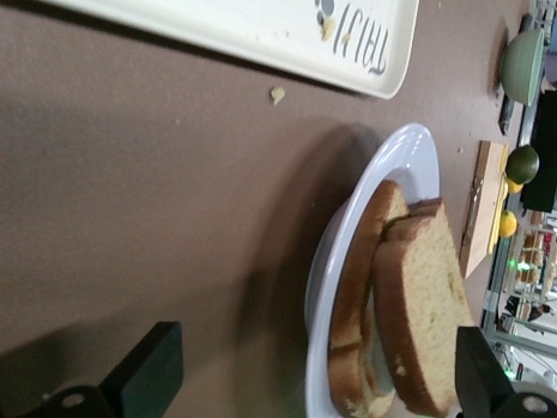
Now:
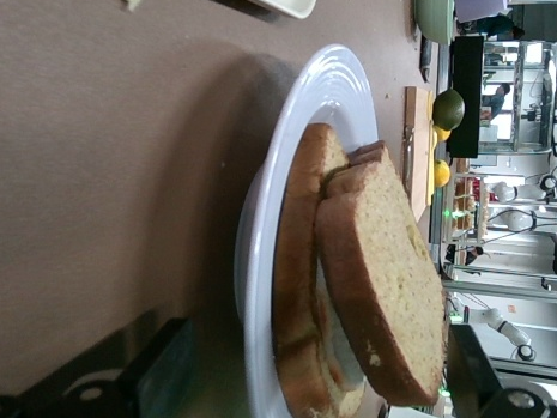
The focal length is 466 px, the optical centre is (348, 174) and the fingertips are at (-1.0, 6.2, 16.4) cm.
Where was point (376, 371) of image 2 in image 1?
[400, 380]
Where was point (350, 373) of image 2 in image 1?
[382, 381]
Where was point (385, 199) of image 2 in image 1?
[432, 248]
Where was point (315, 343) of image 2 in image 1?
[358, 350]
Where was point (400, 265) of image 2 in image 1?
[435, 303]
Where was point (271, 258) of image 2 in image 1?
[337, 279]
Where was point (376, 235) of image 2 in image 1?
[419, 276]
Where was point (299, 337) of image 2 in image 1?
[347, 343]
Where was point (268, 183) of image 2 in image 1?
[345, 224]
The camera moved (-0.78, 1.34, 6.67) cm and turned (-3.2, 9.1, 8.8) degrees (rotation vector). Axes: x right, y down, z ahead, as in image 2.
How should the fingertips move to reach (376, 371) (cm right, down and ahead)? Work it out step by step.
Match in image 1: (400, 380)
Lens distortion: small
Without the rotation = (400, 380) rotated by (3.2, -9.1, -8.8) degrees = (354, 343)
Shift in y = 343 − 371 = -28 px
Pixels from centre = 343 − 174 = 169 px
Depth = (focal length × move down − pixels from centre × move ahead) / shift = (466 × 1.34 − 169 × 6.67) / (-28) = (624.44 − 1127.23) / (-28) = -502.79 / (-28) = 18.0 cm
Right of the camera = (x − centre x) × depth / focal length = (376 − 348) × 18.0 / 466 = 1.1 cm
Down from the camera = (y − centre y) × depth / focal length = (371 − 174) × 18.0 / 466 = 7.6 cm
From the fingertips = (right, down, depth) − fingertips = (1.1, 7.6, 18.0) − (-1.0, 6.2, 16.4) = (2.1, 1.4, 1.6) cm
Between the fingers? no
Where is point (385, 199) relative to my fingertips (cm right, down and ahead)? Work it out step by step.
Match in image 1: (432, 248)
Lens distortion: small
Without the rotation = (432, 248) rotated by (3.2, -9.1, -8.8) degrees = (365, 213)
Shift in x = 365 − 385 = -20 px
Pixels from centre = 365 − 348 = 17 px
Depth = (focal length × move right − pixels from centre × move ahead) / shift = (466 × (-0.78) − 17 × 6.67) / (-20) = (-363.48 − 113.39) / (-20) = -476.87 / (-20) = 23.8 cm
Right of the camera = (x − centre x) × depth / focal length = (385 − 348) × 23.8 / 466 = 1.9 cm
Down from the camera = (y − centre y) × depth / focal length = (199 − 174) × 23.8 / 466 = 1.3 cm
From the fingertips = (right, down, depth) − fingertips = (1.9, 1.3, 23.8) − (-1.0, 6.2, 16.4) = (2.9, -4.9, 7.4) cm
Between the fingers? no
